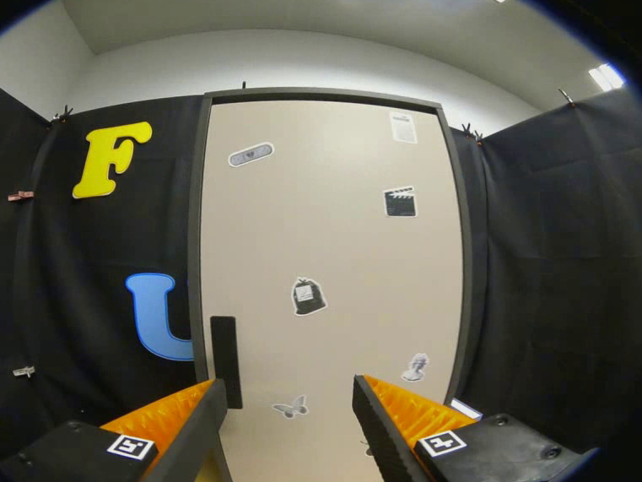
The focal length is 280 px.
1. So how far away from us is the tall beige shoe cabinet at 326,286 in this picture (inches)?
approx. 14.3 inches
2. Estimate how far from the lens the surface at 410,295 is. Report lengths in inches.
approx. 15.0 inches
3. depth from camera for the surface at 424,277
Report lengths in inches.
approx. 15.2 inches
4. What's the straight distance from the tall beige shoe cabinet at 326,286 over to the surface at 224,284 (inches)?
approx. 5.3 inches
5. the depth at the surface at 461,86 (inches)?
approx. 47.7 inches
